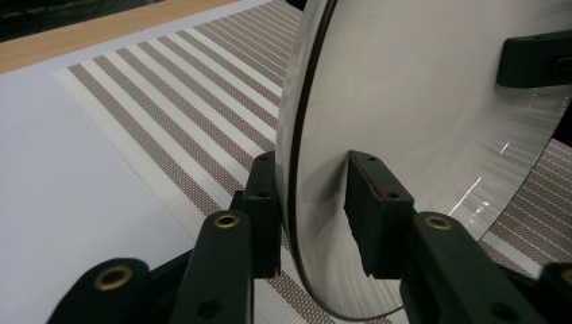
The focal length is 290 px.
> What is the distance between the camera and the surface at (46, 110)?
23.6 cm
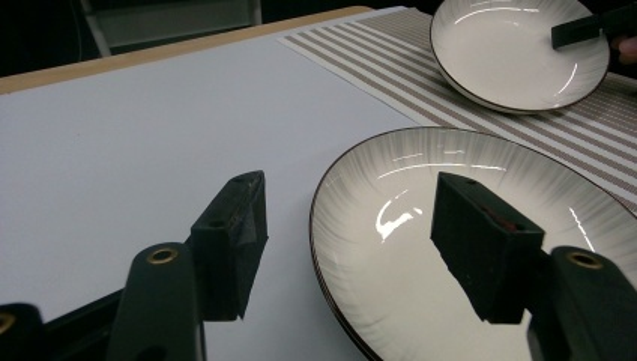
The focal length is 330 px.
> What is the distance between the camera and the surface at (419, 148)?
23.6 cm
